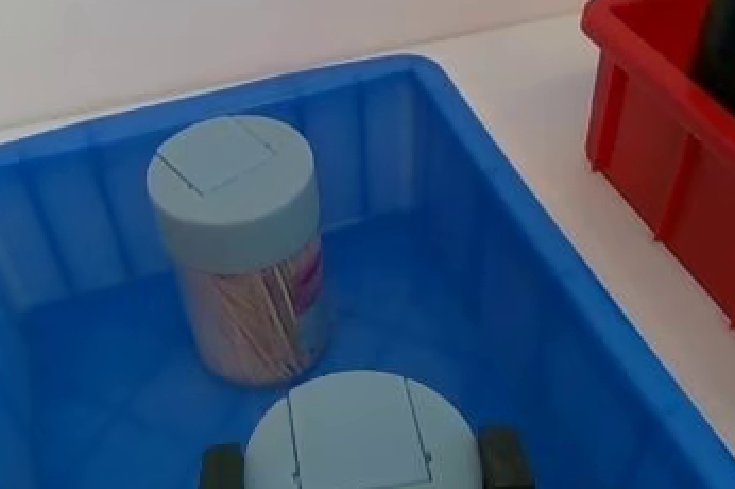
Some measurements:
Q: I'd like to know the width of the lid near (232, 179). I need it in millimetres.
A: around 45mm
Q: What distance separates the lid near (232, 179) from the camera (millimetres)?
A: around 232mm
